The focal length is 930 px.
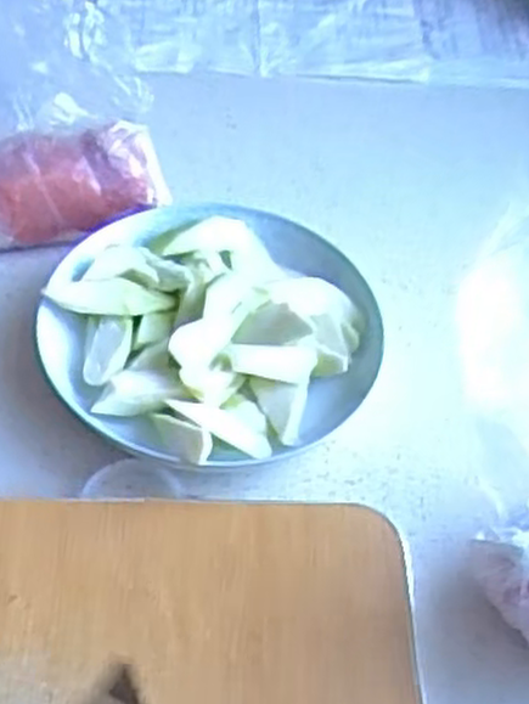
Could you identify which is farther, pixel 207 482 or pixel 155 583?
pixel 207 482

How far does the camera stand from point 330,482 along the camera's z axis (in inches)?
20.36

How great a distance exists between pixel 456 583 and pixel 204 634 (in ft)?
0.460

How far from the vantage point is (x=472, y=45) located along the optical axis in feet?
2.761

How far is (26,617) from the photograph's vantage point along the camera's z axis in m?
0.435

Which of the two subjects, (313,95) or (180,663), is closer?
(180,663)

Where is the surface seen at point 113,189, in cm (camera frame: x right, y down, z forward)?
(-9.4, -10.0, 59.7)

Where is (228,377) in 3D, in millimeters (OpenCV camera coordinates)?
(-20, 15, 525)

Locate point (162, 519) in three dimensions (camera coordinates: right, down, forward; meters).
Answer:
(-0.053, 0.086, 0.472)

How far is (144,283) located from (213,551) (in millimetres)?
176

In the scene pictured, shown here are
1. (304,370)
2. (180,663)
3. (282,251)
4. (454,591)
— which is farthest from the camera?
(282,251)

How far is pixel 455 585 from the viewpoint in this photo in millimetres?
482

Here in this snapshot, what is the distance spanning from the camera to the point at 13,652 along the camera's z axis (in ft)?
1.392

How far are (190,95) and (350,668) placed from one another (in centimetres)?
48.0

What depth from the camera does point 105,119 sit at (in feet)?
1.971

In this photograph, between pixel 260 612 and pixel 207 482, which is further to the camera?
pixel 207 482

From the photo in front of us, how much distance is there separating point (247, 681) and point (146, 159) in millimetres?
339

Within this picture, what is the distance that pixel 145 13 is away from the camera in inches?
31.60

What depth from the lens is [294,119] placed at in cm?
74.6

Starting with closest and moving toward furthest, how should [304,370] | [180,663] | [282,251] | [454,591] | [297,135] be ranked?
[180,663]
[454,591]
[304,370]
[282,251]
[297,135]

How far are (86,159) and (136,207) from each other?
1.59 inches

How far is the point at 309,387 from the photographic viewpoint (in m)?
0.539

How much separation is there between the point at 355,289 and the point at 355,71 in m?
0.294
